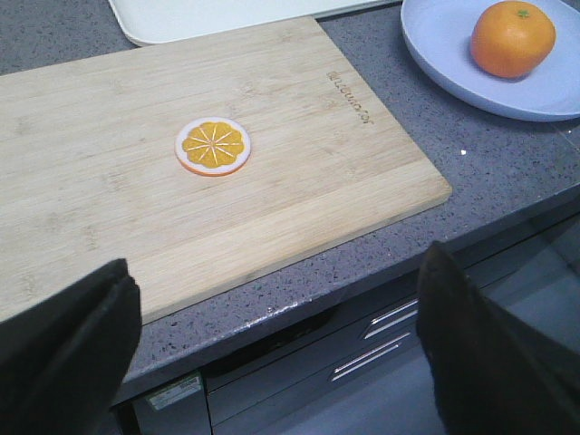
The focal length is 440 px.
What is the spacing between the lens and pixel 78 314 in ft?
0.266

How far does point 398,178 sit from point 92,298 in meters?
0.291

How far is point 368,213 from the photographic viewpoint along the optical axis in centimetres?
32.7

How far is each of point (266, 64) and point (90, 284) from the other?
35.0 centimetres

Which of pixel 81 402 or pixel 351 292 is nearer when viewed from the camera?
pixel 81 402

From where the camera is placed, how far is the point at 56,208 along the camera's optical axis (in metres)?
0.299

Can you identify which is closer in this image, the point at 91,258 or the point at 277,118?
the point at 91,258

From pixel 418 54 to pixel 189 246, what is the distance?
0.915ft

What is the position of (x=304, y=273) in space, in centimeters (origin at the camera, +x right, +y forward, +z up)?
(0.9, 30.9, -5.3)

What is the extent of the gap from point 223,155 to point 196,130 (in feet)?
0.106

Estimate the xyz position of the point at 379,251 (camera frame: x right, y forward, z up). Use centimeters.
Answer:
(6.5, 32.4, -4.0)

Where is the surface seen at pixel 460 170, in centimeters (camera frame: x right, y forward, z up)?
(14.3, 37.5, 2.2)

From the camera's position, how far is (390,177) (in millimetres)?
348

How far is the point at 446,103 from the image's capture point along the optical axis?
0.422m

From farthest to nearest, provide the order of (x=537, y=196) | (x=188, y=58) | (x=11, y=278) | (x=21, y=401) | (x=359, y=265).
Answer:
(x=188, y=58) → (x=537, y=196) → (x=359, y=265) → (x=11, y=278) → (x=21, y=401)

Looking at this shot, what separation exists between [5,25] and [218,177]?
0.272 m

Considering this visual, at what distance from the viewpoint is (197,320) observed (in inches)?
11.09

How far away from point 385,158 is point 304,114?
0.078 metres

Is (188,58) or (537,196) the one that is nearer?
(537,196)

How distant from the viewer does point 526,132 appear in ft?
1.342

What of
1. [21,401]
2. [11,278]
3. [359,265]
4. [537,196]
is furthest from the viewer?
[537,196]

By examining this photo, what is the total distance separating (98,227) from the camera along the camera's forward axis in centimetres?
29.5

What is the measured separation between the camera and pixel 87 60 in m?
0.381
